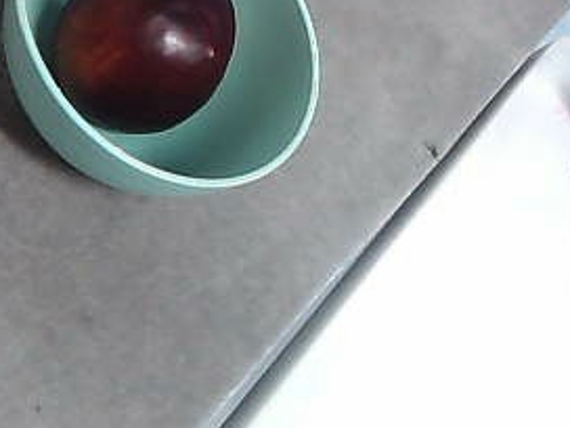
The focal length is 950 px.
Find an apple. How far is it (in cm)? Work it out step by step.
Location: (145, 40)
Edge pixels: (58, 30), (229, 58)
Size in pixels = sqrt((229 - 58)^2 + (58 - 30)^2) = 173 px
True size ≈ 6.1 cm
Distance from the camera = focal length * true size / size in pixels = 950 * 6.1 / 173 = 33.5 cm
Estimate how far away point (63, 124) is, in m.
0.314
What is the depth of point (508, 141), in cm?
48.7
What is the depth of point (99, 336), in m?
0.344
